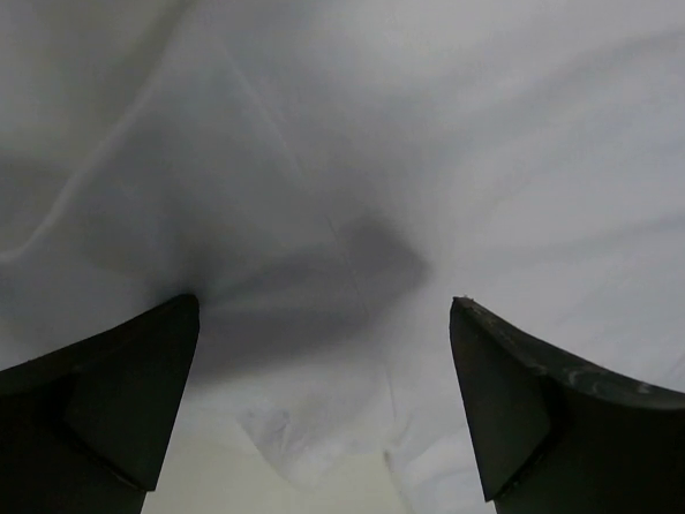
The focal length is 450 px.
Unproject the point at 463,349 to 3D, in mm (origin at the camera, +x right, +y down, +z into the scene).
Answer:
(35, 27, 133)

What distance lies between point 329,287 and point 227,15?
8.9 cm

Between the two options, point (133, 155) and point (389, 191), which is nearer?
point (133, 155)

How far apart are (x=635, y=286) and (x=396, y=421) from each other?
0.410 ft

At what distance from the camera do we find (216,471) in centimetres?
21.0

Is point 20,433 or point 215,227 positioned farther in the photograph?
point 215,227

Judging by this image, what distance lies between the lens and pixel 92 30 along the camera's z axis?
0.317 ft

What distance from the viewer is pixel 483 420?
0.113 meters

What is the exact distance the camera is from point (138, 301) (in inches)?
5.60

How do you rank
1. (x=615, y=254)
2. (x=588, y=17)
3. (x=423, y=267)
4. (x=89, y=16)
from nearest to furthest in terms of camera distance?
(x=89, y=16), (x=588, y=17), (x=423, y=267), (x=615, y=254)

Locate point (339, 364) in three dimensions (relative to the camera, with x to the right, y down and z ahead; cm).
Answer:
(-0.1, 4.4, 18.4)

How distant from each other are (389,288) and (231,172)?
0.236 feet

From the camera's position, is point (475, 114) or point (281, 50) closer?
point (281, 50)

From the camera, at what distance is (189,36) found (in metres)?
0.102

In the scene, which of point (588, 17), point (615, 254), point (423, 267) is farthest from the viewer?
point (615, 254)

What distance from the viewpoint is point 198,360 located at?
0.538ft

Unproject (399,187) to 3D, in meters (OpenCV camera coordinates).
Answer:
(0.018, -0.021, 0.140)

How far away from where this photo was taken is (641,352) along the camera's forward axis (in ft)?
0.774

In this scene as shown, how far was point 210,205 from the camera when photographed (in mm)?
128

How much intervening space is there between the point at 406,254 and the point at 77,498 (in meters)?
0.112

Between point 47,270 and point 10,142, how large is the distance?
1.53 inches

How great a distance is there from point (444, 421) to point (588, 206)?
0.419 feet

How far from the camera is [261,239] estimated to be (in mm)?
139
